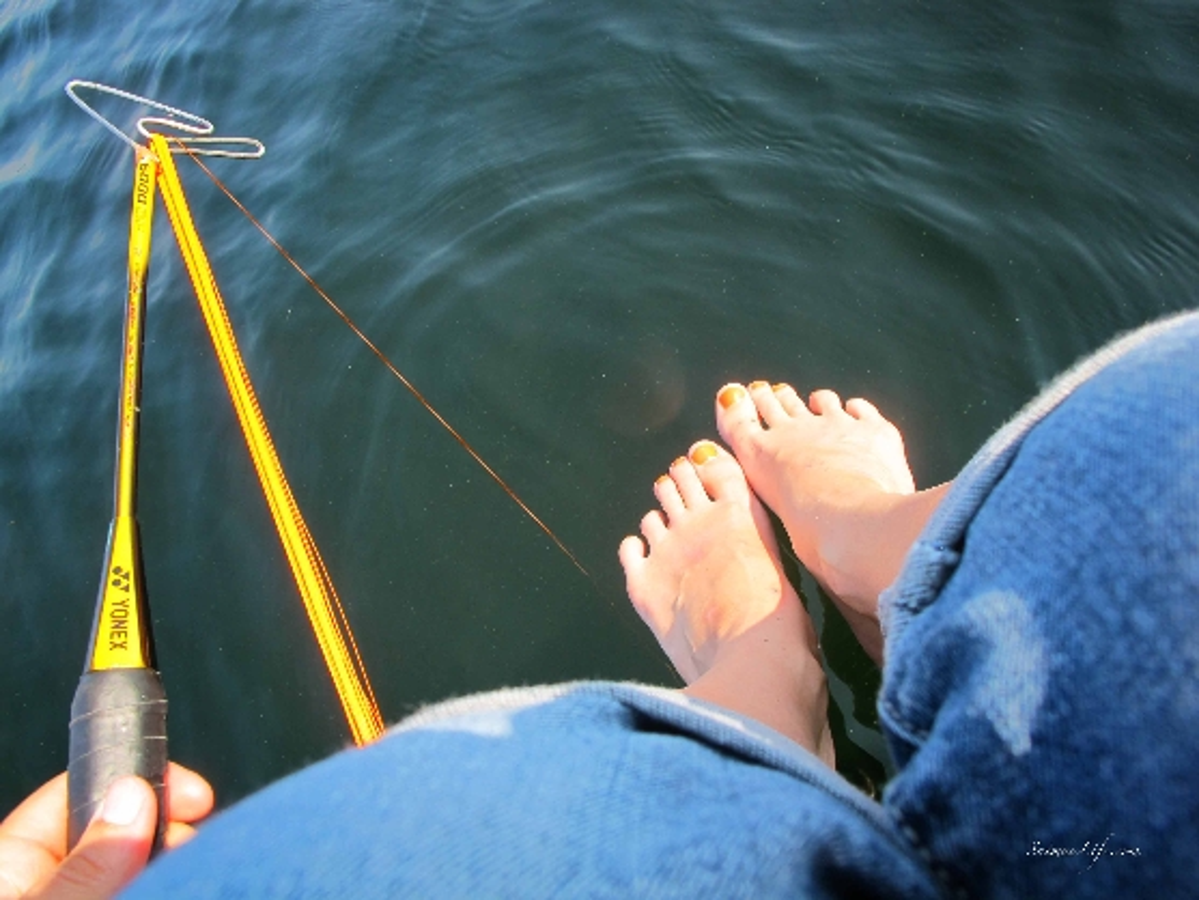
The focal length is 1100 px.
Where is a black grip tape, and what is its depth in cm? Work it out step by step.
Position in the image: (115, 741)
Endpoints: (74, 845), (130, 670)
Size in the image = sqrt((130 - 74)**2 + (845 - 670)**2) = 184 px
True size ~ 7.0 cm
Depth = focal length * true size / size in the image = 1100 * 7.0 / 184 = 41.8 cm
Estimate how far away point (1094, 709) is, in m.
0.253
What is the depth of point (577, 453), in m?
0.597
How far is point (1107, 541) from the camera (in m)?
0.257
